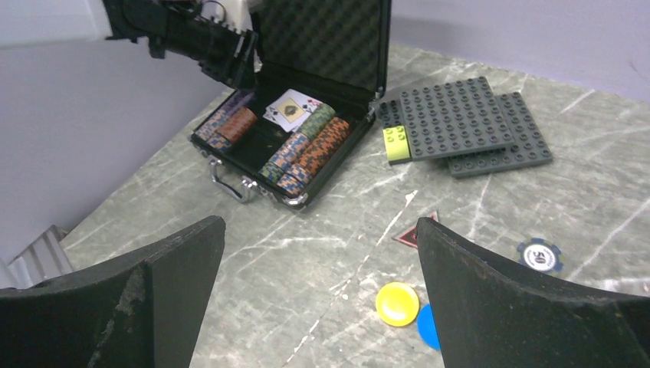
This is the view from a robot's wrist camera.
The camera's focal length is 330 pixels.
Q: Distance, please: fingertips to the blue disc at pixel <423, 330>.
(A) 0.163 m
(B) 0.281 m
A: (B)
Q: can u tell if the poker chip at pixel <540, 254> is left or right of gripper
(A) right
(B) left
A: (A)
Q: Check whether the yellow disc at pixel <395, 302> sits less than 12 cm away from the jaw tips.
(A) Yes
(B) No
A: (B)
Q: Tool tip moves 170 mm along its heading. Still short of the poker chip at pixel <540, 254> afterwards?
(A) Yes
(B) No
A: (B)
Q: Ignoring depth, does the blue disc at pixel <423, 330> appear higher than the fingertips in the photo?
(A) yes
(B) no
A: (B)
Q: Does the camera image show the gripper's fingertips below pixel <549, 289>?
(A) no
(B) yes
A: (A)
